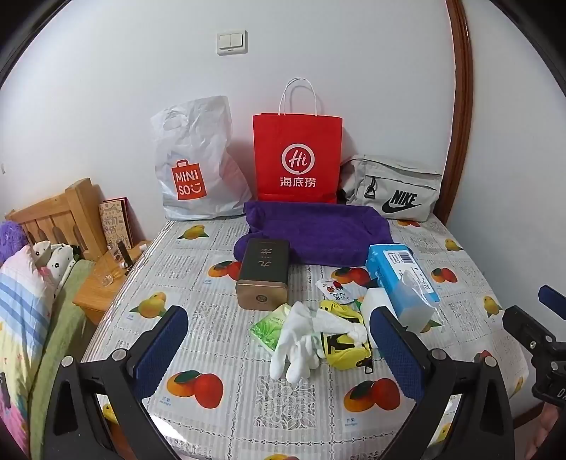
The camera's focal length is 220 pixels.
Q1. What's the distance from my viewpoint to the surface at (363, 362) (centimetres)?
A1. 26.1 centimetres

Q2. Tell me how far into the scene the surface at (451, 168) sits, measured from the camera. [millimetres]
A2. 597 millimetres

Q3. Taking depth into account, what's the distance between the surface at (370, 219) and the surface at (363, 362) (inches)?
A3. 15.0 inches

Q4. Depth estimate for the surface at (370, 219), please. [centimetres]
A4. 53.6 centimetres

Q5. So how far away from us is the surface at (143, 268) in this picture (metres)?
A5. 0.423 metres

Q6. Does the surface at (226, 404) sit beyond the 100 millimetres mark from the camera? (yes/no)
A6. yes

